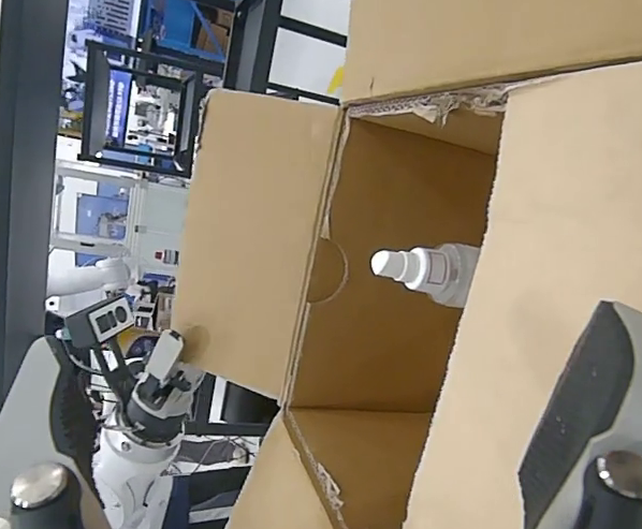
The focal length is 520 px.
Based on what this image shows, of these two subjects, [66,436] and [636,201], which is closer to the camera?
[66,436]

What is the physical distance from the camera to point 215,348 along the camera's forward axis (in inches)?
16.99

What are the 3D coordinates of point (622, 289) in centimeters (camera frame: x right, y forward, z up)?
(7.7, 12.7, -0.7)

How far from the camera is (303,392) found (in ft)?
1.342

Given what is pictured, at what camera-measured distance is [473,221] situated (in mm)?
424

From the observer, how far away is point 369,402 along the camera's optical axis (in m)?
0.436

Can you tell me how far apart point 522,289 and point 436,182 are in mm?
253

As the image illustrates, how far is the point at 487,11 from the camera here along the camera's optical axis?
186 millimetres

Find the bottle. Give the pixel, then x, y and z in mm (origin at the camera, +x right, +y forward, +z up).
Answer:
(428, 266), at (65, 315, -4)

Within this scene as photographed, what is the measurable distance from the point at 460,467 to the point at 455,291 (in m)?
0.154

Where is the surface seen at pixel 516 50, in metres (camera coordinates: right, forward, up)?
(0.065, 0.170, 0.071)

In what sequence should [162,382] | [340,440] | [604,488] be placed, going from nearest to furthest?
[604,488], [340,440], [162,382]

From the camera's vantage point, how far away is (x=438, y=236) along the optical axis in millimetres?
418

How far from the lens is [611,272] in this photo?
0.430 ft

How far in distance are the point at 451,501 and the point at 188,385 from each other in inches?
13.54

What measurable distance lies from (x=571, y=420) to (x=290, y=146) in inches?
12.64

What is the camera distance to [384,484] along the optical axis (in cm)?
31.8

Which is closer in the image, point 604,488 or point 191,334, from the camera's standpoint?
point 604,488
